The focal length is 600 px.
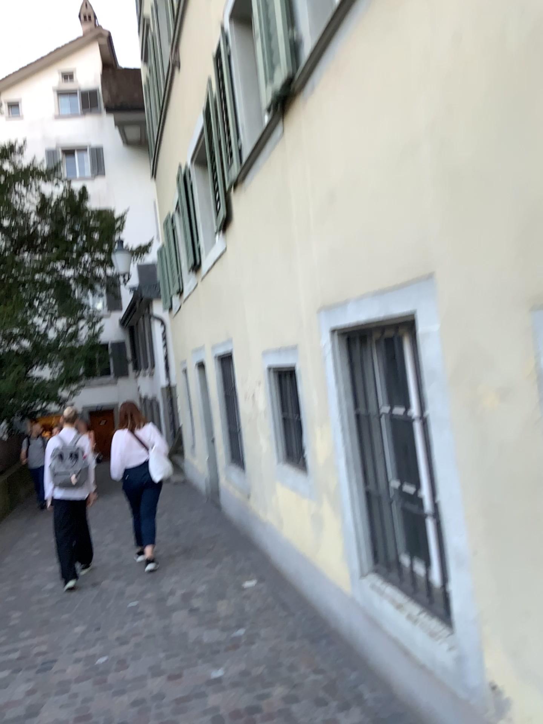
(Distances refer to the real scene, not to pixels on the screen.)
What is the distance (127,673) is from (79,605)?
61.8 inches

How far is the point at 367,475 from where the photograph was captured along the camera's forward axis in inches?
129

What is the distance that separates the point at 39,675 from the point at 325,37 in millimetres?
3939

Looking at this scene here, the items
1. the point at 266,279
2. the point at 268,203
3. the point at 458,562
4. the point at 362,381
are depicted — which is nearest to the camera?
the point at 458,562

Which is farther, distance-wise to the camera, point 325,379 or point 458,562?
point 325,379

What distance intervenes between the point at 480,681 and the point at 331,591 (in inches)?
66.1

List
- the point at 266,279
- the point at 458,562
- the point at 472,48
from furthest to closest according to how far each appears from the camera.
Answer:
the point at 266,279
the point at 458,562
the point at 472,48

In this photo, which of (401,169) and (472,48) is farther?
(401,169)

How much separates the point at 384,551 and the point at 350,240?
1.61m

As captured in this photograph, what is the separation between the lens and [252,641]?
3.71 meters

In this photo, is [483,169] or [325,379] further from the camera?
[325,379]

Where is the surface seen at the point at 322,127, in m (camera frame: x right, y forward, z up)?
(0.27, 3.08, 1.16)

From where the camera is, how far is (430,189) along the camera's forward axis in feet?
6.97

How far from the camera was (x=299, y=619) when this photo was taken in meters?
3.96

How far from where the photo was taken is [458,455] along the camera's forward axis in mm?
2135

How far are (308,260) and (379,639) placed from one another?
2.09 m

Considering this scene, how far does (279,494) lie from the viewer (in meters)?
4.84

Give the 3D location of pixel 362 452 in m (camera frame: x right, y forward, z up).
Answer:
(0.51, 3.32, -0.54)

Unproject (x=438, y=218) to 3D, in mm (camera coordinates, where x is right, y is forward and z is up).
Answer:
(586, 2092, 475)

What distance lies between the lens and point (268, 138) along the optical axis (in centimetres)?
405

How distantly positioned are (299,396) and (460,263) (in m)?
2.13

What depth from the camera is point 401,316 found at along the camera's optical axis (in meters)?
2.76

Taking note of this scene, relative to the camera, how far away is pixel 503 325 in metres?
1.80
